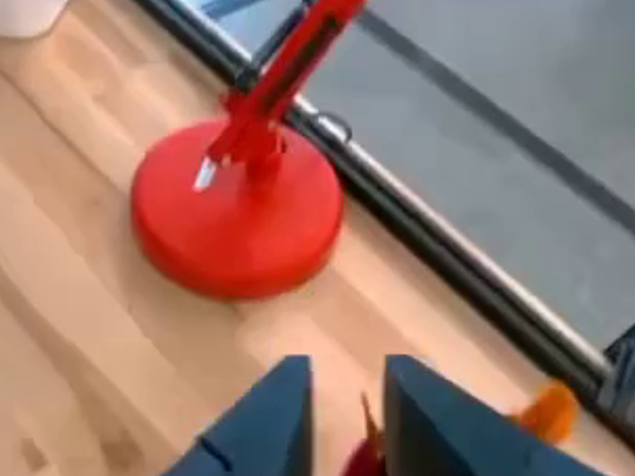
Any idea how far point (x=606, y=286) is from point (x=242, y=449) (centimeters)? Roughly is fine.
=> approx 165cm
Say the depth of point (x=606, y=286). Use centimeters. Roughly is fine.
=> The depth is 158cm.
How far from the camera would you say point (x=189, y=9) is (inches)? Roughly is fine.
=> About 23in.
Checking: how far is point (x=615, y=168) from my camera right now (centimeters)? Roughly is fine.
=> Maybe 181cm.
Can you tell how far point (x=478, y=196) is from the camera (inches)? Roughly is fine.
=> It's about 66in away.
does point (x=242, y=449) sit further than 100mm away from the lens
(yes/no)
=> No
